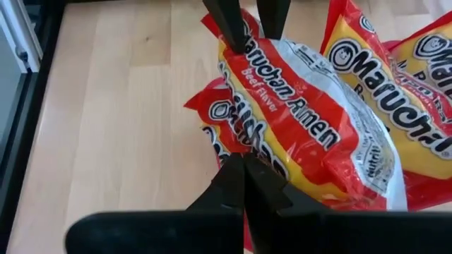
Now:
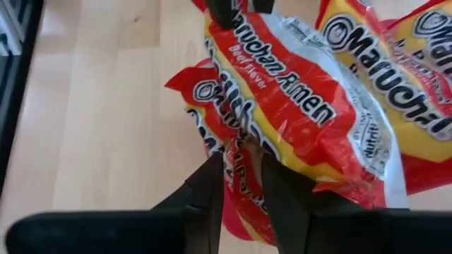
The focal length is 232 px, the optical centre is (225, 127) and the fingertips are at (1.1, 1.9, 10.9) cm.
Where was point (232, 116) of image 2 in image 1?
[245, 135]
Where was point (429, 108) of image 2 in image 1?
[432, 128]
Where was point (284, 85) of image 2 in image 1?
[294, 109]
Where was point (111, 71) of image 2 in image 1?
[124, 88]
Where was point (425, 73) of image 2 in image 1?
[427, 94]
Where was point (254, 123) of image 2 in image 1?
[265, 143]
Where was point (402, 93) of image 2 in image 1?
[406, 113]
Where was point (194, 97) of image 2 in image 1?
[210, 115]
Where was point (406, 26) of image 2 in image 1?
[407, 48]
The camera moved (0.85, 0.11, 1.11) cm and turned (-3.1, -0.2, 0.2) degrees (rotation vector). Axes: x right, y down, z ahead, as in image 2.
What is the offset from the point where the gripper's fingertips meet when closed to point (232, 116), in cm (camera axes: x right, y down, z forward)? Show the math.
Match in image 1: (245, 135)
Lens distortion: small
Corrected for the turn = (245, 135) rotated by (3.1, 0.2, -0.2) degrees = (246, 122)
Parallax in x = 246 − 232 = 14 px
Pixels from centre = 246 − 225 = 21 px
Depth = (focal length × move right − pixels from centre × move ahead) ÷ parallax = (232 × 0.85 − 21 × 1.11) ÷ 14 = (197.2 − 23.31) ÷ 14 = 173.89 ÷ 14 = 12.4 cm
Right of the camera = (x − centre x) × depth ÷ focal length = (232 − 225) × 12.4 ÷ 232 = 0.4 cm
Down from the camera = (y − centre y) × depth ÷ focal length = (116 − 127) × 12.4 ÷ 232 = -0.6 cm
From the fingertips = (right, down, depth) − fingertips = (0.4, -0.6, 12.4) − (1.1, 1.9, 10.9) = (-0.7, -2.5, 1.5) cm
Between the fingers? no
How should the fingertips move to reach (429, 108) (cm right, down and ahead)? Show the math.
Match in image 1: (432, 128)
Lens distortion: small
Corrected for the turn = (432, 128) rotated by (3.1, 0.2, -0.2) degrees = (434, 115)
Parallax in y = 115 − 108 = 7 px, too small to triangulate
Depth ≈ 12.1 cm
Right of the camera ≈ 10.8 cm
Down from the camera ≈ -1.0 cm
From the fingertips = (right, down, depth) − fingertips = (10.8, -1.0, 12.1) − (1.1, 1.9, 10.9) = (9.7, -2.9, 1.2) cm
Between the fingers? no
